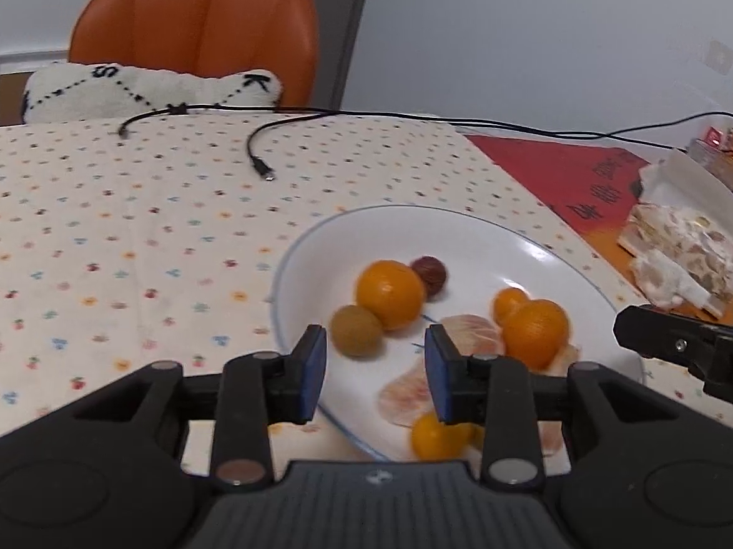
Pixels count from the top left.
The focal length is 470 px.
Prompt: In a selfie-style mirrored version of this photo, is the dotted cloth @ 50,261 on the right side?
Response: Yes.

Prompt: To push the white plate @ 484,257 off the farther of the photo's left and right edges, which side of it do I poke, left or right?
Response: Right.

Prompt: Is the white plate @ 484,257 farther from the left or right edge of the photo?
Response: Left.

